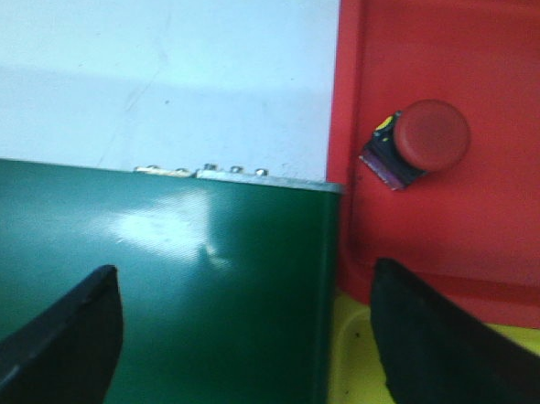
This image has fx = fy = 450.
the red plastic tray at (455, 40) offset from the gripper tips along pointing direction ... 232 mm.
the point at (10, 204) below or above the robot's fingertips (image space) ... Above.
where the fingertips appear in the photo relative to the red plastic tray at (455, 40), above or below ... Below.
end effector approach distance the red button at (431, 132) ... 126 mm.
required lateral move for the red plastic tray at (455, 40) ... Right.
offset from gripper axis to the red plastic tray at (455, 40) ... 142 mm to the right; 47 mm up.
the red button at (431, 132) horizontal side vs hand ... Right.
